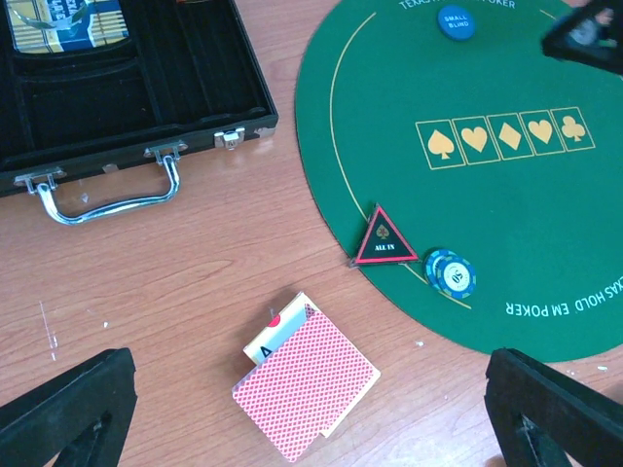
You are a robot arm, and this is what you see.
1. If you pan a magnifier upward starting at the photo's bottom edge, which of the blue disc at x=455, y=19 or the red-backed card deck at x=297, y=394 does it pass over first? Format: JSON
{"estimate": "the red-backed card deck"}
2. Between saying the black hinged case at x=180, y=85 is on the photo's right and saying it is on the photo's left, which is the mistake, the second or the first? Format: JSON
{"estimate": "the first"}
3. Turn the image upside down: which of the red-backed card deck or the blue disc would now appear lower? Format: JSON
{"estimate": "the blue disc"}
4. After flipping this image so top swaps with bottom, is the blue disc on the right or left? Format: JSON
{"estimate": "right"}
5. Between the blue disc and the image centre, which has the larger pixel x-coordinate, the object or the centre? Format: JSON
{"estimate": "the object"}
